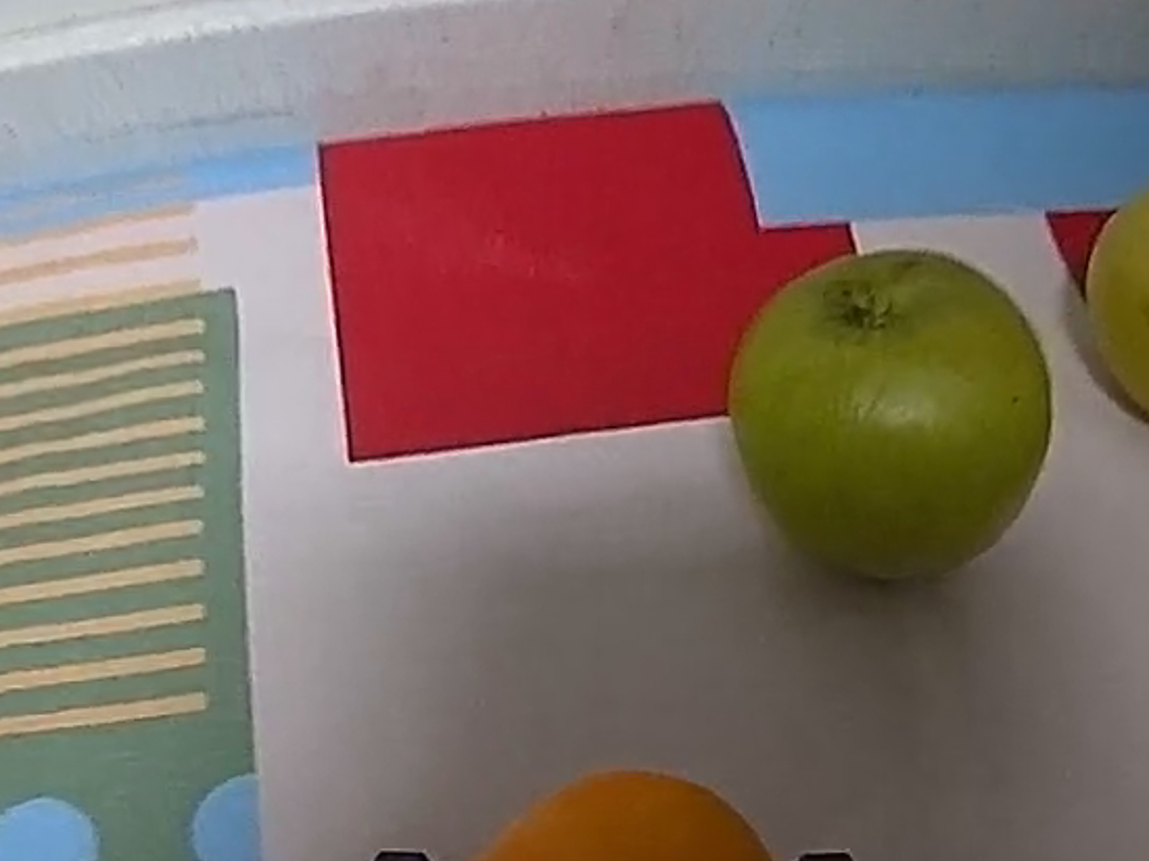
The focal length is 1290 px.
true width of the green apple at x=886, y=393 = 0.047 m
